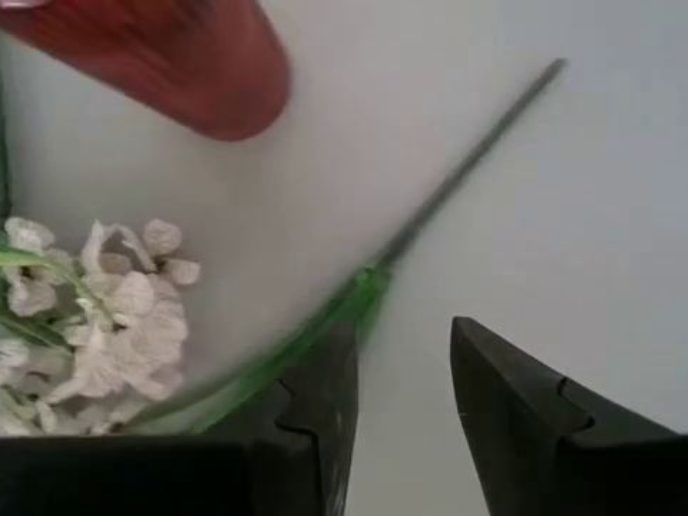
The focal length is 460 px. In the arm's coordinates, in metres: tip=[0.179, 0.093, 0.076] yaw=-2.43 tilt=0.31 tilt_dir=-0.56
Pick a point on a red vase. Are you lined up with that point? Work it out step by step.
Red vase: at (189, 55)
Where the gripper would land: (404, 298)
Error right in the picture: about -0.055 m
Error up in the picture: about 0.071 m
Picture right, in the arm's axes = (cos(yaw), sin(yaw)) = (cos(-2.43), sin(-2.43)) = (-0.757, -0.653)
Picture up, in the arm's axes = (-sin(yaw), cos(yaw)) = (0.653, -0.757)
Move = error right * picture right + error up * picture up = -0.055 * (-0.757, -0.653) + 0.071 * (0.653, -0.757) = (0.088, -0.018) m
Goal = tip + move = (0.179, 0.093) + (0.088, -0.018) = (0.267, 0.075) m
Distance to move = sqrt(0.088^2 + (-0.018)^2) = 0.090 m
Lined up (within 0.02 m)? 0.090 >= 0.02, so no
